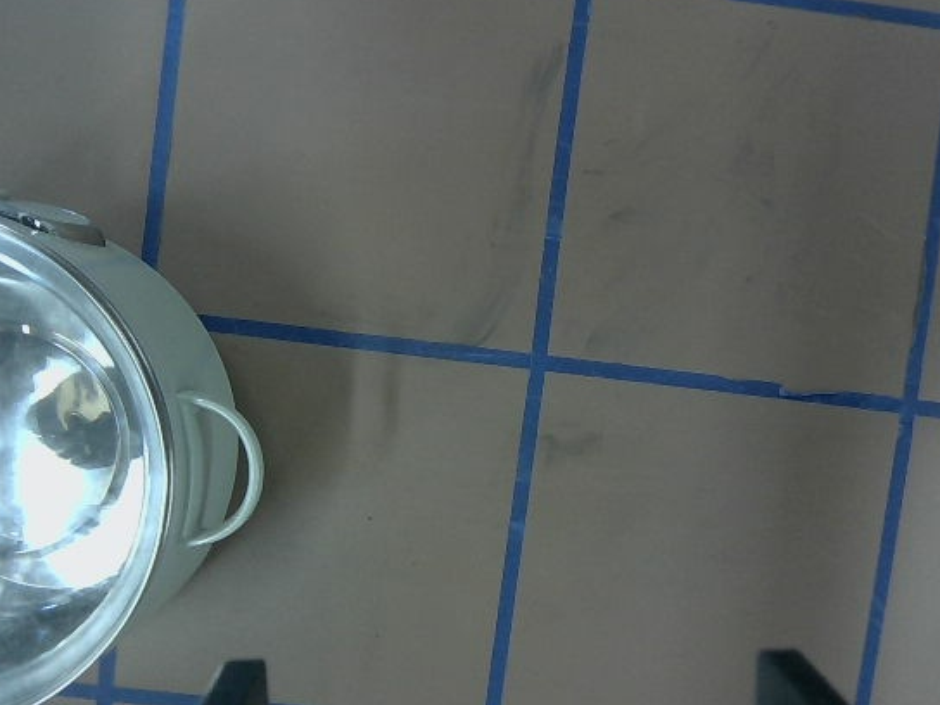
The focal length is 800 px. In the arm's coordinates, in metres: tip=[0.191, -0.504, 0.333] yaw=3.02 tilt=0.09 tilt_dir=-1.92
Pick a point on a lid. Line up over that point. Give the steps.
Lid: at (30, 465)
Spot straight below the gripper: (457, 464)
Offset right in the picture ≈ -0.232 m
Offset up in the picture ≈ 0.011 m
Picture right, in the arm's axes = (cos(yaw), sin(yaw)) = (cos(3.02), sin(3.02)) = (-0.993, 0.121)
Picture up, in the arm's axes = (-sin(yaw), cos(yaw)) = (-0.121, -0.993)
Move = offset right · picture right + offset up · picture up = -0.232 · (-0.993, 0.121) + 0.011 · (-0.121, -0.993) = (0.229, -0.039) m
Goal = tip + move = (0.191, -0.504) + (0.229, -0.039) = (0.420, -0.543) m
Length of the move = √(0.229² + (-0.039)²) = 0.232 m
Lined up already (within 0.02 m)? 0.232 ≥ 0.02, so no
